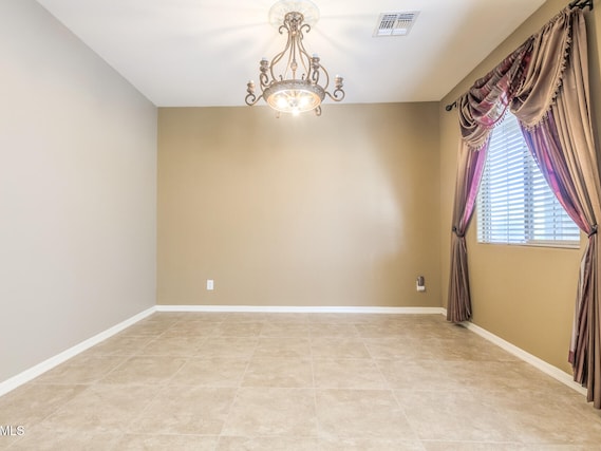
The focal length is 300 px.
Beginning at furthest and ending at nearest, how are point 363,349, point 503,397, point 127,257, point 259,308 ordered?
point 259,308
point 127,257
point 363,349
point 503,397

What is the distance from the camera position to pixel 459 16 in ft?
7.63

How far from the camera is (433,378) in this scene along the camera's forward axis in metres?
2.15

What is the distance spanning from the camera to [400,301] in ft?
12.6

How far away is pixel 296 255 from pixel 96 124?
2.54 m

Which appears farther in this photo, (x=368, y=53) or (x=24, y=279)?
(x=368, y=53)

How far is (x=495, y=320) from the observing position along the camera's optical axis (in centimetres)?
283

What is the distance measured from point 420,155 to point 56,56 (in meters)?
3.80

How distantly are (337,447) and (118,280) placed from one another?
8.73 ft

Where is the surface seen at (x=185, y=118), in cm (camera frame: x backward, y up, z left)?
(-387, 140, 152)

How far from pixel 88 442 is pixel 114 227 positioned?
205 cm

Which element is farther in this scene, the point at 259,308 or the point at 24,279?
the point at 259,308

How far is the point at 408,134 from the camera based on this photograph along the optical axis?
3869mm

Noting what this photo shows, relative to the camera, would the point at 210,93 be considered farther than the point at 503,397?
Yes

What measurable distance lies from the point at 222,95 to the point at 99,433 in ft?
10.9

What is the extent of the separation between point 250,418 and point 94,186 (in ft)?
7.86

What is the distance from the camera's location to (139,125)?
11.4 ft

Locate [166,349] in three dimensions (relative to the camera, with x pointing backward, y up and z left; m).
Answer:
(-2.60, -1.09, 1.19)

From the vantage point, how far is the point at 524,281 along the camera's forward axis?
2.49 metres

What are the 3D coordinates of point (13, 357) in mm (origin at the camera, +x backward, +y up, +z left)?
(-1893, -870, 1895)

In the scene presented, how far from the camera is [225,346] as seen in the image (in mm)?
2663

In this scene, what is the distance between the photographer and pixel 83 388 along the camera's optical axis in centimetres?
192

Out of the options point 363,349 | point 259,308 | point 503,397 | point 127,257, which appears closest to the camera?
point 503,397
